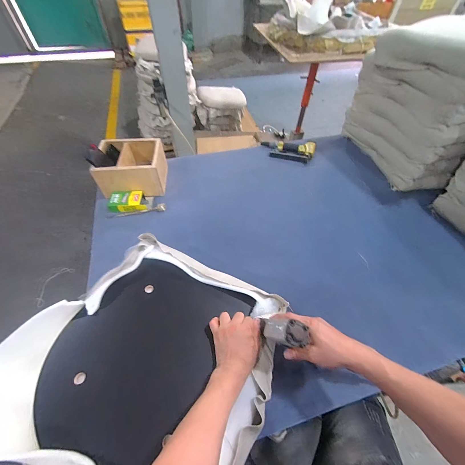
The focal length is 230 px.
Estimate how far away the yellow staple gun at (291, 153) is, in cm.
108.3
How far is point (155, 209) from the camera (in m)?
0.803
